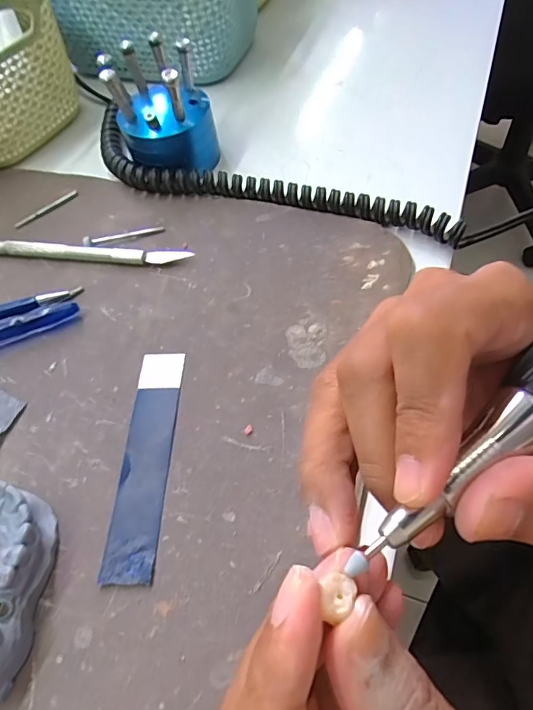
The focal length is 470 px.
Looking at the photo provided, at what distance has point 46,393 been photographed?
237 millimetres

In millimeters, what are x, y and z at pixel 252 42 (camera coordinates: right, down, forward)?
(-11, -267, 397)

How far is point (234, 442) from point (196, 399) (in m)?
0.03

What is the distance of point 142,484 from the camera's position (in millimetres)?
206

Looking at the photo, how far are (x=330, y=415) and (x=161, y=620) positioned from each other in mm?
107

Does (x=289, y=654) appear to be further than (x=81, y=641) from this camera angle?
No

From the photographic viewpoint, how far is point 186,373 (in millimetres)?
234

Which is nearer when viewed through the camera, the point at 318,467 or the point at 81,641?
the point at 318,467

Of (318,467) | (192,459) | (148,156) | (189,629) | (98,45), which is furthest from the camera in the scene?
(98,45)

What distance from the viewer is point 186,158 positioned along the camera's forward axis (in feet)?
0.98

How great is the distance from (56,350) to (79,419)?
0.147ft

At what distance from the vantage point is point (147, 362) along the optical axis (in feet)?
0.78

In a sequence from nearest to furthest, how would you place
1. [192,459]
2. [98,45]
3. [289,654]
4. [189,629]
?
[289,654]
[189,629]
[192,459]
[98,45]

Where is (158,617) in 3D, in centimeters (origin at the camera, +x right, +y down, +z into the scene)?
(-4.0, 9.7, 17.9)

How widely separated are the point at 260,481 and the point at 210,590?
0.04 meters

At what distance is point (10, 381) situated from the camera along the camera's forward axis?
0.24m

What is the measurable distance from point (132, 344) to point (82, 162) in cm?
18.3

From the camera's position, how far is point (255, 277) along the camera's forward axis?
26.1 cm

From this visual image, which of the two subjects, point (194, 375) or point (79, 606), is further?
point (194, 375)

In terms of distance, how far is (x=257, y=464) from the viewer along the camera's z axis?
0.675 ft

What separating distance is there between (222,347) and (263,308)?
3.1 cm

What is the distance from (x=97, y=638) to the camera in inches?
7.01

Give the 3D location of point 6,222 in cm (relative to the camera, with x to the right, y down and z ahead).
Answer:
(-16.5, -8.5, 30.8)
